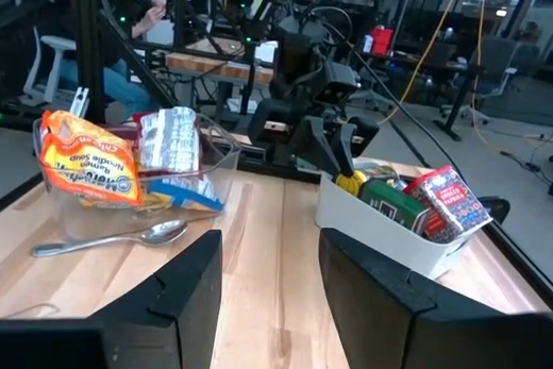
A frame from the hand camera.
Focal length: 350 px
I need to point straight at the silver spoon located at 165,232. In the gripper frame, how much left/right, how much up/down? Left: 11.7 centimetres, down: 15.6 centimetres
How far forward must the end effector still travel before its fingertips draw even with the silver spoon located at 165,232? Approximately 31.1 centimetres
